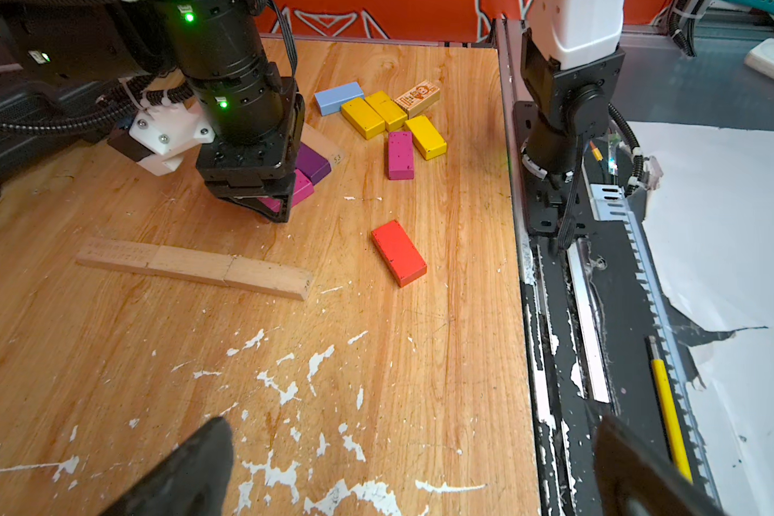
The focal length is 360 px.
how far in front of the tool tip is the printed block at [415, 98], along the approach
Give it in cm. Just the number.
43.8

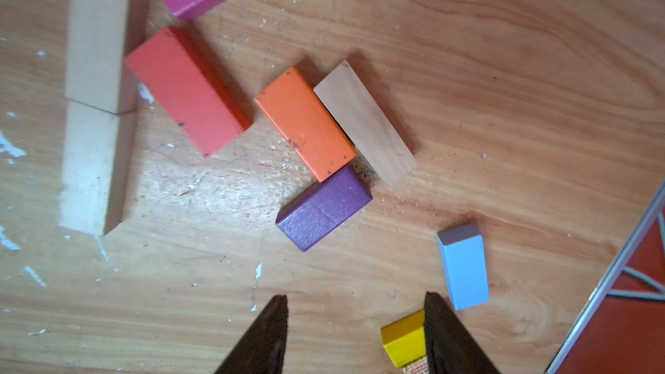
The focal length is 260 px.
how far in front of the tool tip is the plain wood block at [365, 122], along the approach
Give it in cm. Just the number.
8.8

